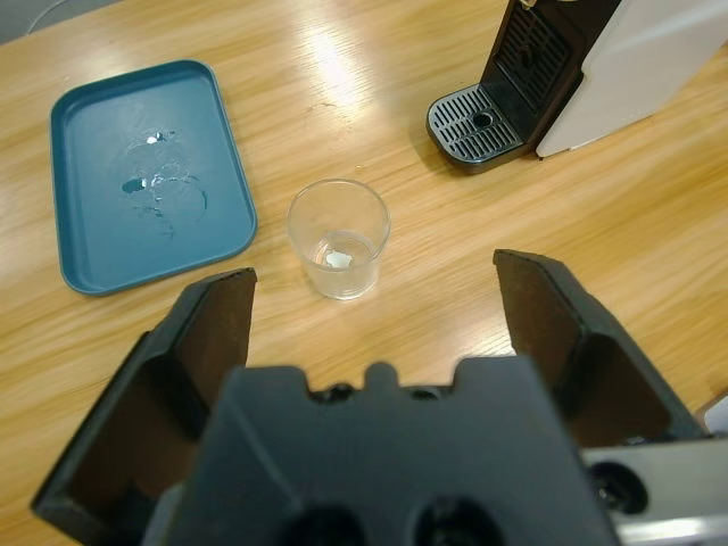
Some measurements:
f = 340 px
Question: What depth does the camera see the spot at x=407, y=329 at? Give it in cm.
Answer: Its depth is about 29.7 centimetres.

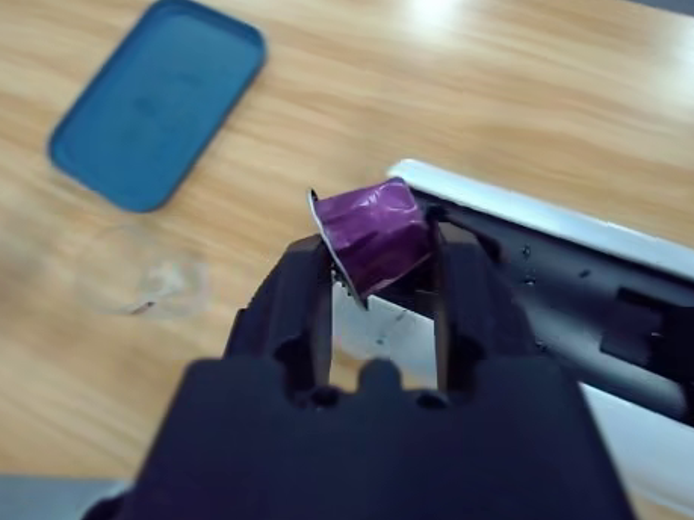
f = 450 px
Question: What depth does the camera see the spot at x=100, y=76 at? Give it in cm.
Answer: Its depth is about 52.1 centimetres.

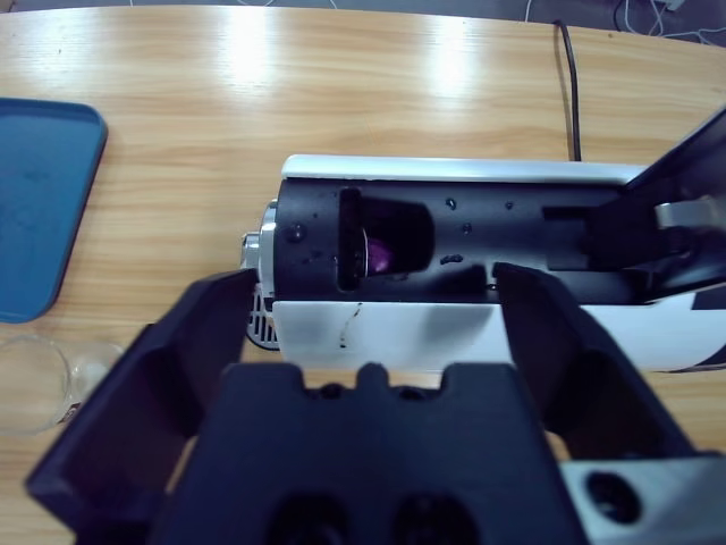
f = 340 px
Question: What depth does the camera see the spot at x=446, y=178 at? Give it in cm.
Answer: Its depth is about 13.9 centimetres.

